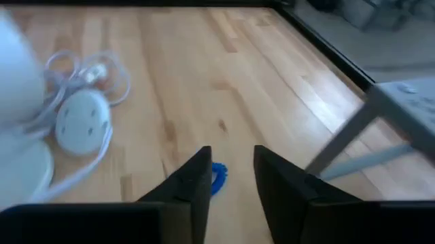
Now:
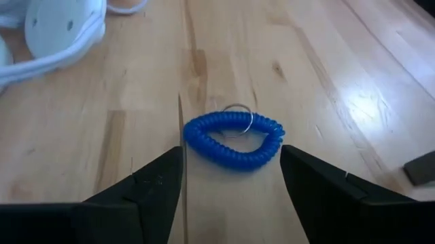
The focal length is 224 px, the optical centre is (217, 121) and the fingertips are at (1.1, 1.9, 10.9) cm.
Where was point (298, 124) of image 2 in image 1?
[237, 163]
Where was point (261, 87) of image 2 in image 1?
[212, 141]
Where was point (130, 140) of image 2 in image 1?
[138, 193]
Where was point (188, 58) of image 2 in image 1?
[162, 128]
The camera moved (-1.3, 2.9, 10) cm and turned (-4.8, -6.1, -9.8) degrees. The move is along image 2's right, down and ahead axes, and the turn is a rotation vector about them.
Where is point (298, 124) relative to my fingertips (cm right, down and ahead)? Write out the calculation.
Same point in image 1: (237, 163)
Lens distortion: small
With the camera's turn undone = (237, 163) rotated by (4.8, 6.1, 9.8) degrees = (255, 149)
Parallax in x = 255 - 298 = -43 px
Pixels from centre = 255 - 217 = 38 px
Depth = (focal length · move right - pixels from centre · move ahead) / parallax = (224 · (-1.3) - 38 · 10) / (-43) = (-291.2 - 380) / (-43) = -671.2 / (-43) = 15.6 cm
Right of the camera = (x - centre x) · depth / focal length = (298 - 217) · 15.6 / 224 = 5.6 cm
Down from the camera = (y - centre y) · depth / focal length = (124 - 121) · 15.6 / 224 = 0.2 cm
From the fingertips = (right, down, depth) - fingertips = (5.6, 0.2, 15.6) - (1.1, 1.9, 10.9) = (4.5, -1.7, 4.7) cm
Would the fingertips close on that exact spot? no
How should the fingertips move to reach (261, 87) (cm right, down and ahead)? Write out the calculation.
Same point in image 1: (212, 141)
Lens distortion: small
With the camera's turn undone = (212, 141) rotated by (4.8, 6.1, 9.8) degrees = (234, 123)
Parallax in y = 123 - 87 = 36 px
Pixels from centre = 123 - 121 = 2 px
Depth = (focal length · move down - pixels from centre · move ahead) / parallax = (224 · 2.9 - 2 · 10) / 36 = (649.6 - 20) / 36 = 629.6 / 36 = 17.5 cm
Right of the camera = (x - centre x) · depth / focal length = (261 - 217) · 17.5 / 224 = 3.4 cm
Down from the camera = (y - centre y) · depth / focal length = (87 - 121) · 17.5 / 224 = -2.7 cm
From the fingertips = (right, down, depth) - fingertips = (3.4, -2.7, 17.5) - (1.1, 1.9, 10.9) = (2.3, -4.6, 6.6) cm
Would the fingertips close on that exact spot? no
